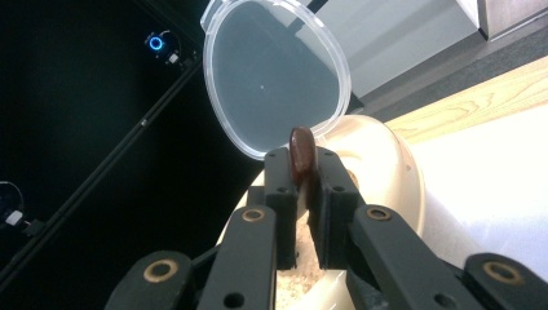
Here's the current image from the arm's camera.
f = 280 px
deeper of the brown spoon handle at 300,149 and the lid at 278,71 ... The lid
more distant of point 397,159 / point 331,88 ... Point 331,88
farther item, point 467,23 vs point 104,74 ... Point 467,23
point 522,47 depth ... 49.5 inches
lens-to-point 171,16 distance ... 53.9 inches
camera-to-point 525,17 distance ... 53.6 inches
dist the brown spoon handle at 300,149 to point 171,16 ... 60.4 inches
